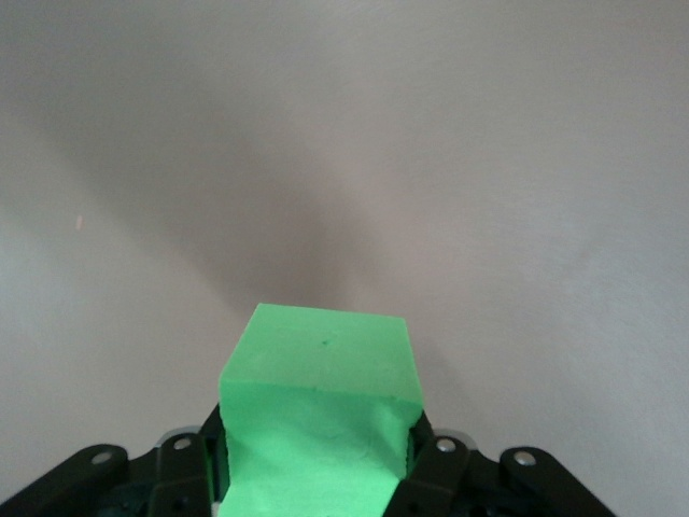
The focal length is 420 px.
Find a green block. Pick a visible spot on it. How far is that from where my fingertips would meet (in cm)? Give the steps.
Where the fingertips would meet: pixel (321, 421), depth ≈ 16.4 cm
Green block: pixel (321, 401), depth ≈ 12.0 cm
Forward = object depth - fingertip depth = 12.0 - 16.4 = -4.4 cm
Right of the fingertips ≈ 0.3 cm
Down from the fingertips ≈ -2.2 cm
Straight-line distance = sqrt(forward^2 + right^2 + down^2) = sqrt((-4.4)^2 + 0.3^2 + (-2.2)^2) = 4.9 cm
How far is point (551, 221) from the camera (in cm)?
22.6
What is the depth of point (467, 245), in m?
0.24
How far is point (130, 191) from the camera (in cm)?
25.9
